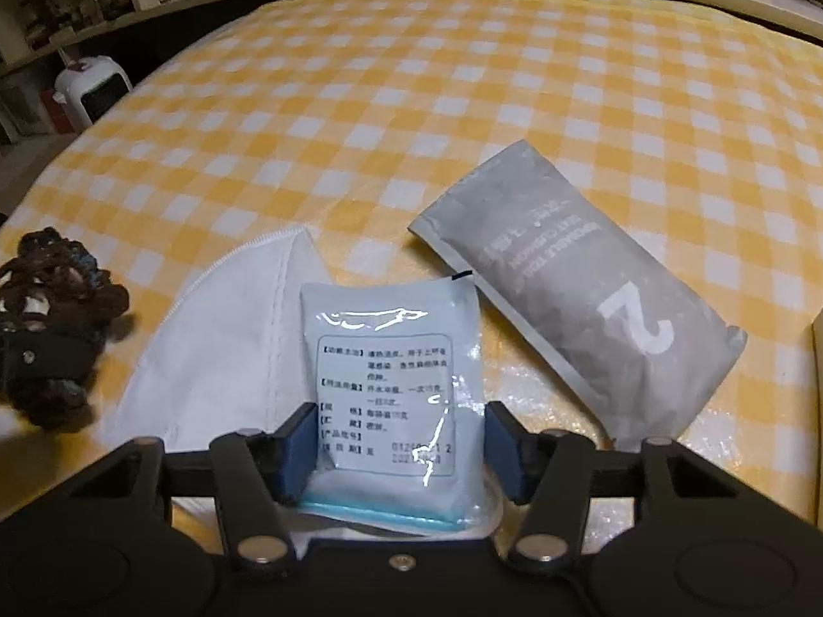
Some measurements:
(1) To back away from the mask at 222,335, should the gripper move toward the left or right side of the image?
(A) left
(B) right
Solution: B
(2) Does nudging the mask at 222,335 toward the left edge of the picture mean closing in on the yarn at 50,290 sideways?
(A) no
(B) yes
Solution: B
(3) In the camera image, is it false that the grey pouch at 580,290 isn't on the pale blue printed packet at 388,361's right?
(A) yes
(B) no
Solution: A
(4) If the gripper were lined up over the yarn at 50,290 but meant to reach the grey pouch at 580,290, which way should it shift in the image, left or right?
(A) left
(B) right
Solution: B
